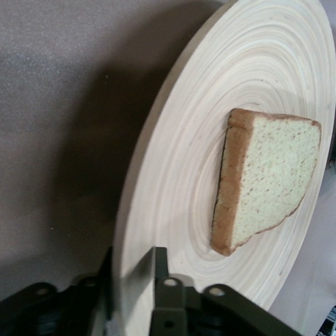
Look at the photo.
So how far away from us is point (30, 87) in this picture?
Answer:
0.115 m
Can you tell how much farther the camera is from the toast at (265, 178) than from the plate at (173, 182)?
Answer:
0.068 m
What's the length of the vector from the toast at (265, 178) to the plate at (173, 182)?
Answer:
0.099 m
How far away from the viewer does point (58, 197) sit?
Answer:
0.136 m
